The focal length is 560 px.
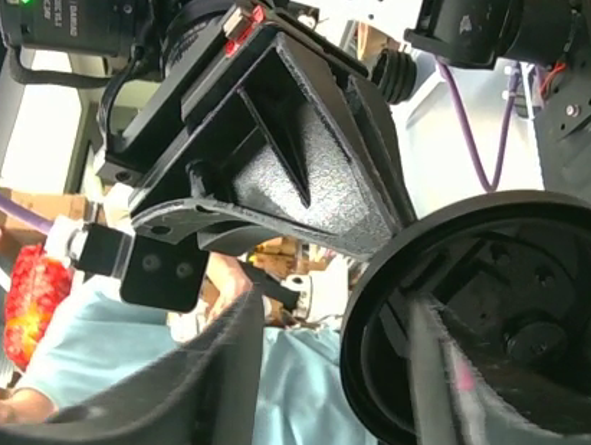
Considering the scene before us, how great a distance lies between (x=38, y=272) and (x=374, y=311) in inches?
138.91

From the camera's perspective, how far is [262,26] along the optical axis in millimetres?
181

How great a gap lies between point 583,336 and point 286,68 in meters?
0.125

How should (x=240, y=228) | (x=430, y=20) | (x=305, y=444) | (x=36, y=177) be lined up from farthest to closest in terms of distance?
(x=36, y=177) → (x=305, y=444) → (x=430, y=20) → (x=240, y=228)

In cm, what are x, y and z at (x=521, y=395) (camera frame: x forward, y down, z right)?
(7.6, 2.4, 3.2)

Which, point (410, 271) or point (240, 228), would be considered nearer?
point (410, 271)

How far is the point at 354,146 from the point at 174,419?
114 millimetres

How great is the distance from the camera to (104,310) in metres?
1.126

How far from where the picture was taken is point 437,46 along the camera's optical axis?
0.475m

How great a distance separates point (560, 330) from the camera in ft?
0.518

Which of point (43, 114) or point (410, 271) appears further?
point (43, 114)

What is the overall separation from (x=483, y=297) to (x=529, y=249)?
0.062 feet

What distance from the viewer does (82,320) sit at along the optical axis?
1123 millimetres

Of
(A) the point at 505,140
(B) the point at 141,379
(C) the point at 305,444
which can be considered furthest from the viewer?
(C) the point at 305,444

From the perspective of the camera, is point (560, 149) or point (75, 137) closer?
point (560, 149)

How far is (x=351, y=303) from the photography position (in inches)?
5.55

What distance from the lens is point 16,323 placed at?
3.185 metres

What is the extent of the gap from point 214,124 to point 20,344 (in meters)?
3.315

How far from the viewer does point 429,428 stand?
10.0 centimetres

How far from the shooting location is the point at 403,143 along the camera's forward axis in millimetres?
969

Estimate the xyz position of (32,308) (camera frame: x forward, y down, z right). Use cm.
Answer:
(321.3, 47.5, -144.1)

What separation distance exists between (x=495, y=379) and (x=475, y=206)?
0.055 meters

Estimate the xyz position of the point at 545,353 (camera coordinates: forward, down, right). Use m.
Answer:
(0.163, 0.039, 0.075)
